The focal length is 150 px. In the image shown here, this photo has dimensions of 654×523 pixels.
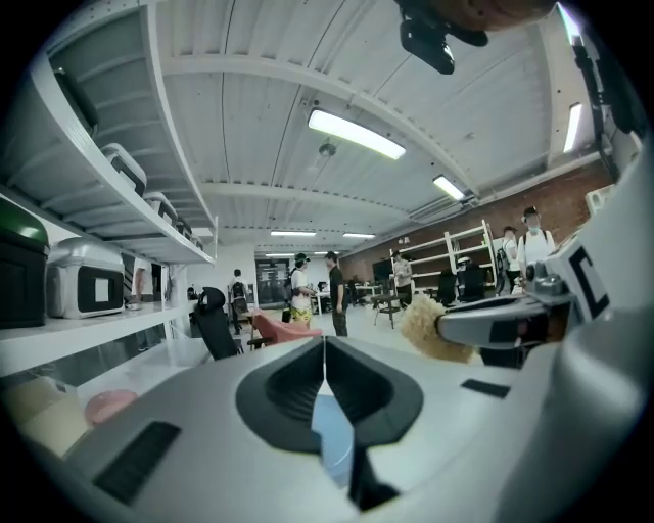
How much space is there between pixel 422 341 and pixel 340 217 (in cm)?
424.8

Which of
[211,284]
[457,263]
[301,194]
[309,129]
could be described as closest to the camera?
[309,129]

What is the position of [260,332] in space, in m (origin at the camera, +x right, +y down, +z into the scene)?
(-0.688, 0.747, 1.477)

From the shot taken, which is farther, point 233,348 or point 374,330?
point 374,330

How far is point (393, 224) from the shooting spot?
474.0 centimetres

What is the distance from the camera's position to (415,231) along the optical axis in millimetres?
4720

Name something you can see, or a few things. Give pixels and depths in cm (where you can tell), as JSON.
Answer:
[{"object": "plate", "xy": [333, 445]}, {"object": "sponge", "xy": [432, 330], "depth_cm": 13.3}]

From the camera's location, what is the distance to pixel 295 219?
3.995 m

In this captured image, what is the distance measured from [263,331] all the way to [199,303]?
2.473 feet

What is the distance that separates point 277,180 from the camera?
7.903ft

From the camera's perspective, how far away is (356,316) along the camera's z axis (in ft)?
14.468

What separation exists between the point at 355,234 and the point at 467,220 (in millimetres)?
3330

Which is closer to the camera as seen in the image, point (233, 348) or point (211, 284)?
point (233, 348)

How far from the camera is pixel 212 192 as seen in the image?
82.13 inches

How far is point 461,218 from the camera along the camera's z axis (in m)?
3.453

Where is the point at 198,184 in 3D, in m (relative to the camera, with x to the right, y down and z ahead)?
(-2.086, -1.285, 1.965)

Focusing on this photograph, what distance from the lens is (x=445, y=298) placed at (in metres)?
3.116

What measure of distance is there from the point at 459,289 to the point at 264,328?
4.002 meters
